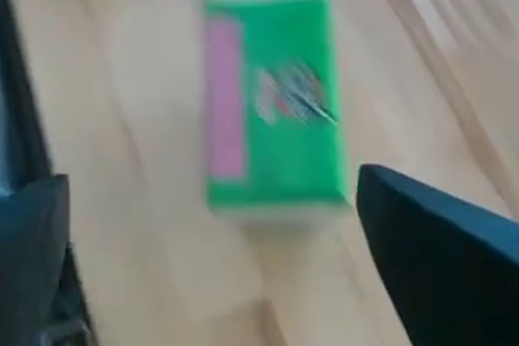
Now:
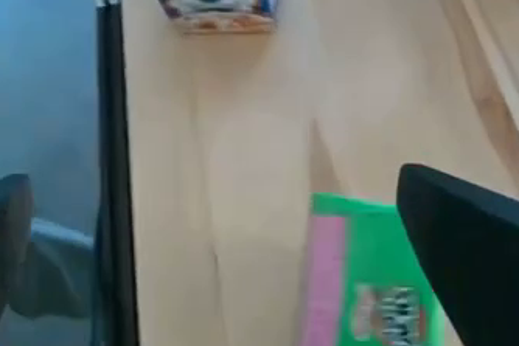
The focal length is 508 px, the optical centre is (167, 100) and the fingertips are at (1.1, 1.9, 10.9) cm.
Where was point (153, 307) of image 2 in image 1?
[78, 191]
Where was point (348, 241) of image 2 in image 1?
[244, 38]
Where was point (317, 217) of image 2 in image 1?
[212, 27]
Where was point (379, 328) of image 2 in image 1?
[285, 107]
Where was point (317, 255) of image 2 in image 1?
[216, 57]
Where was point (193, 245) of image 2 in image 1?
[107, 131]
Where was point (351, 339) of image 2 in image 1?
[259, 119]
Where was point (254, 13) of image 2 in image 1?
out of view
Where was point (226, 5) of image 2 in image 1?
out of view
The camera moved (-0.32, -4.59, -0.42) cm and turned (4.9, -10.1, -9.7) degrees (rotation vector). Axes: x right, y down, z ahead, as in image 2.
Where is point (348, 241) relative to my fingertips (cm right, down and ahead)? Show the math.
In image 1: (244, 38)
Lens distortion: small
Without the rotation = (244, 38) rotated by (-4.9, 10.1, 9.7) degrees = (344, 102)
Disparity in y = 102 - 241 = -139 px
Pixels from centre = 102 - 100 = 2 px
Depth = (focal length * move down - pixels from centre * move ahead) / disparity = (508 * (-4.59) - 2 * (-0.42)) / (-139) = (-2331.72 - (-0.84)) / (-139) = -2330.88 / (-139) = 16.8 cm
Right of the camera = (x - centre x) * depth / focal length = (348 - 167) * 16.8 / 508 = 6.0 cm
Down from the camera = (y - centre y) * depth / focal length = (241 - 100) * 16.8 / 508 = 4.7 cm
Offset = (right, down, depth) - fingertips = (6.0, 4.7, 16.8) - (1.1, 1.9, 10.9) = (4.9, 2.8, 5.9) cm
Would the fingertips close on that exact spot? no
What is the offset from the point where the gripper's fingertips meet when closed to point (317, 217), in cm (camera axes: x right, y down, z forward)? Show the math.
In image 1: (212, 27)
Lens distortion: small
Without the rotation = (212, 27) rotated by (-4.9, 10.1, 9.7) degrees = (312, 86)
Disparity in y = 86 - 217 = -131 px
Pixels from centre = 86 - 100 = -14 px
Depth = (focal length * move down - pixels from centre * move ahead) / disparity = (508 * (-4.59) - (-14) * (-0.42)) / (-131) = (-2331.72 - 5.88) / (-131) = -2337.6 / (-131) = 17.8 cm
Right of the camera = (x - centre x) * depth / focal length = (317 - 167) * 17.8 / 508 = 5.3 cm
Down from the camera = (y - centre y) * depth / focal length = (217 - 100) * 17.8 / 508 = 4.1 cm
Offset = (right, down, depth) - fingertips = (5.3, 4.1, 17.8) - (1.1, 1.9, 10.9) = (4.2, 2.2, 6.9) cm
Would the fingertips close on that exact spot? no
